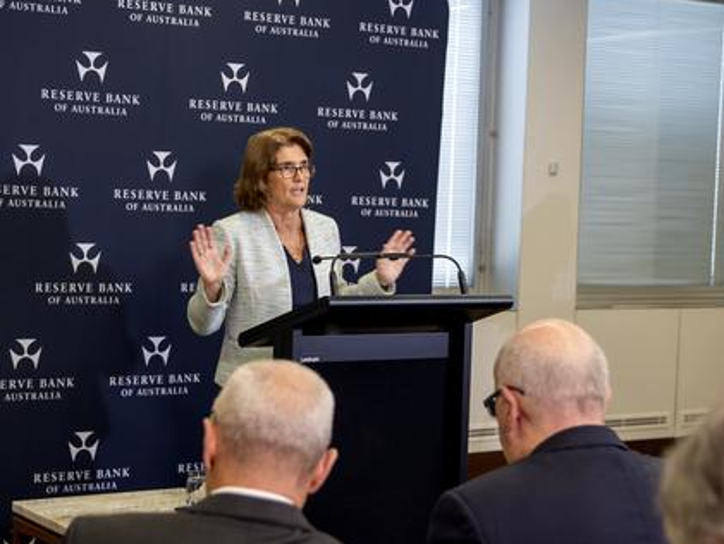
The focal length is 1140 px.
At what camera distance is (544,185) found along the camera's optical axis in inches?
226

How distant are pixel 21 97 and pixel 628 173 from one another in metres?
3.65

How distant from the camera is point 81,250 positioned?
12.5 feet

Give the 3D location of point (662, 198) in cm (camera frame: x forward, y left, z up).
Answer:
(646, -166, 41)

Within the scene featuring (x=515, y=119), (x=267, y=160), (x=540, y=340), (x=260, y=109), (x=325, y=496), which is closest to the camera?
(x=540, y=340)

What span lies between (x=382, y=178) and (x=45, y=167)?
1307 millimetres

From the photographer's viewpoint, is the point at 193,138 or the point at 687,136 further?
the point at 687,136

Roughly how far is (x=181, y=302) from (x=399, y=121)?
1.13 m

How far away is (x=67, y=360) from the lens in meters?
3.81

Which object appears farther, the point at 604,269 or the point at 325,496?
the point at 604,269

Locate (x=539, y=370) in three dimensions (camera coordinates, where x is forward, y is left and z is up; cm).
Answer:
(193, -29, -16)

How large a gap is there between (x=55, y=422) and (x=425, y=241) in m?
1.61

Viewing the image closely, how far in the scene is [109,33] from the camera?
12.7 feet

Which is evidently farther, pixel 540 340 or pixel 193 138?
pixel 193 138

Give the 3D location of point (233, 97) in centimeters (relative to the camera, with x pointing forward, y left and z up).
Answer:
(410, 47, 63)

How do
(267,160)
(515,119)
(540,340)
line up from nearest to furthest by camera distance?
(540,340) < (267,160) < (515,119)

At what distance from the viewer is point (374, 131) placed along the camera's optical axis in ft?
14.4

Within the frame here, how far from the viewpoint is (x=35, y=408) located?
12.3ft

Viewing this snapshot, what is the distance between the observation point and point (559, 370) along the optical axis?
1.92 metres

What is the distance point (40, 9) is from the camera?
3.74m

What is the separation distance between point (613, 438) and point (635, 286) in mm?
4654

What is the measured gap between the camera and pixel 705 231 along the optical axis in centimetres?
667

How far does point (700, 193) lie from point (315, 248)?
3776 millimetres
